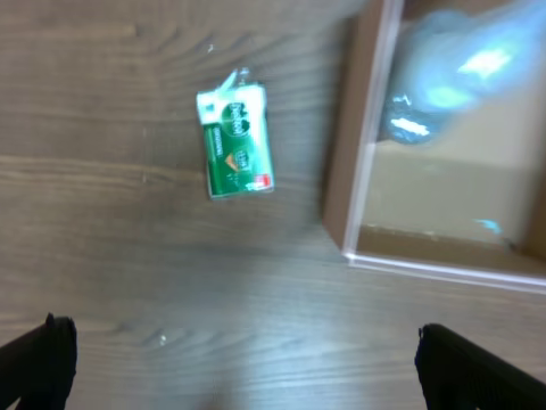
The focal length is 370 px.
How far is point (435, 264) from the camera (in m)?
0.254
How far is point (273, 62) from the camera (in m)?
0.322
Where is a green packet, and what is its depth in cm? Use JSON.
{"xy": [232, 106], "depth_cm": 30.2}
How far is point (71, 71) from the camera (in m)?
0.331
